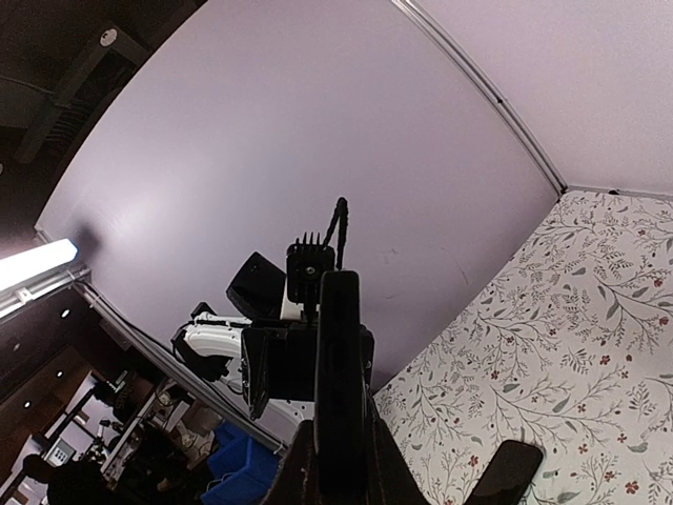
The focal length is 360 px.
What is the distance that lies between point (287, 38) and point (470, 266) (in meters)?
0.689

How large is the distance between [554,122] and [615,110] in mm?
188

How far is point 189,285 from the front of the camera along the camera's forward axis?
2.571 ft

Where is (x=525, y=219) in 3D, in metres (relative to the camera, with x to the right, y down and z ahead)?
(0.481, -0.081, 0.838)

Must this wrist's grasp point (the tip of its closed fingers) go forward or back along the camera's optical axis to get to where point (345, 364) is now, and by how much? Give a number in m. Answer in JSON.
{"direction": "back", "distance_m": 0.017}

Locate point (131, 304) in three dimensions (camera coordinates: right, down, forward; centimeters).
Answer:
(-50.7, 13.2, 77.7)

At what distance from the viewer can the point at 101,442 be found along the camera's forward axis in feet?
9.168

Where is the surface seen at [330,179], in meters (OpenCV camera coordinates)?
(-0.017, -0.155, 0.770)

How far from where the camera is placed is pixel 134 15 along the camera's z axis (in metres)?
2.080

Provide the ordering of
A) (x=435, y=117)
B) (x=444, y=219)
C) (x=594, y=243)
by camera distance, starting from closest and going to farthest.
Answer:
(x=594, y=243) < (x=435, y=117) < (x=444, y=219)

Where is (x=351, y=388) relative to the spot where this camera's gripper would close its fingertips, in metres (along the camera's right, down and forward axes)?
(0.002, -0.023, -0.019)

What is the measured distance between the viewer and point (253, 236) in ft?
2.550

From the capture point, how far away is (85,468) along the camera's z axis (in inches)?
78.68

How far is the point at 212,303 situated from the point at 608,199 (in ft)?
3.002

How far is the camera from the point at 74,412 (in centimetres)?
284.8

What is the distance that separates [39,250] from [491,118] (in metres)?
1.049

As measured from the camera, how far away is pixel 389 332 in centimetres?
85.7

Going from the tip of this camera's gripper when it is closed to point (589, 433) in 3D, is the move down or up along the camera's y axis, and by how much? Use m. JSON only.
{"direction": "down", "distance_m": 0.184}

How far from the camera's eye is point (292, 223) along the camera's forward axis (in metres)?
0.780

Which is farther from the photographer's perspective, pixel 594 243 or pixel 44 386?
pixel 44 386

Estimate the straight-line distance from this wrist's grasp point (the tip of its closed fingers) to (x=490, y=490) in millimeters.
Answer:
454

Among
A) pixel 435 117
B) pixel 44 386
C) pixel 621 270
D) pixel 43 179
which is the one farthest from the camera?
pixel 44 386

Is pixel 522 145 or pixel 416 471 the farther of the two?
pixel 522 145

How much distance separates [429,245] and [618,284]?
442 mm

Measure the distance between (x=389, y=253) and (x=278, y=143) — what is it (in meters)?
0.349

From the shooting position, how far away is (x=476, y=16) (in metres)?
0.574

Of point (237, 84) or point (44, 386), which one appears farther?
point (44, 386)
